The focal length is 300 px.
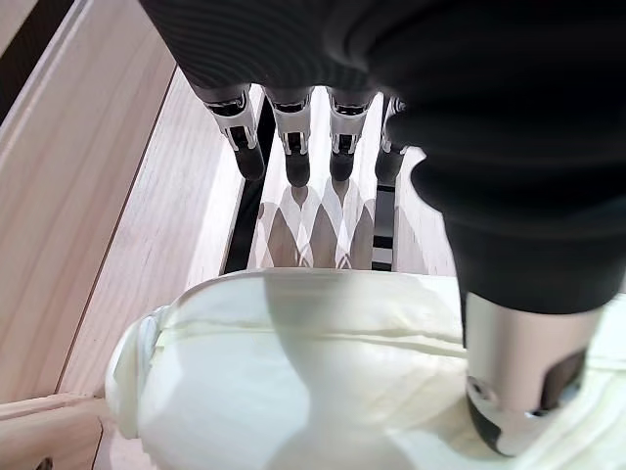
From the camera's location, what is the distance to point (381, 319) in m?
0.115

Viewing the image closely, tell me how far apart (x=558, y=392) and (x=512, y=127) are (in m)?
0.065

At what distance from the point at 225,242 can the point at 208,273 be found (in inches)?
0.86

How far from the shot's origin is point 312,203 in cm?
19.8

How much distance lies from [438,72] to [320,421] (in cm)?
10.5

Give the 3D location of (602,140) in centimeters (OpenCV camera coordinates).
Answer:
(4.0, -1.6, 4.4)

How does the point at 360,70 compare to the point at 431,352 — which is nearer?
the point at 360,70

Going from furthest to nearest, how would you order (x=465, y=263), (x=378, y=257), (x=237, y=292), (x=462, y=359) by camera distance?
(x=378, y=257)
(x=237, y=292)
(x=462, y=359)
(x=465, y=263)

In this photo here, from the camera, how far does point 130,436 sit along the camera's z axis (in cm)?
10.7

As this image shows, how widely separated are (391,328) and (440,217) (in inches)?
4.07

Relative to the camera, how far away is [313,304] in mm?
122

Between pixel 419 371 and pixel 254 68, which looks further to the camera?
pixel 419 371

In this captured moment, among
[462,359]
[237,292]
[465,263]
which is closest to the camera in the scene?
[465,263]

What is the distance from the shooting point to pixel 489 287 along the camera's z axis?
0.216ft

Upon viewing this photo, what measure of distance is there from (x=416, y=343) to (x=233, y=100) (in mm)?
109

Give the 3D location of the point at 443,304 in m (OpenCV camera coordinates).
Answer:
(0.046, 0.018, 0.114)

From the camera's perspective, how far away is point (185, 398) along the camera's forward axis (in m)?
0.107

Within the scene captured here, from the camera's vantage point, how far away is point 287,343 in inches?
4.62

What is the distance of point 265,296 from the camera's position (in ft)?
0.408

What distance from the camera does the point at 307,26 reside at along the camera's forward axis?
0.192 ft

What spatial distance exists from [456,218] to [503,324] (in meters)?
0.027

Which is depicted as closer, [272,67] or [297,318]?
[272,67]

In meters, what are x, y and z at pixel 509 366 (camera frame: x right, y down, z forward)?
(0.045, 0.027, 0.073)
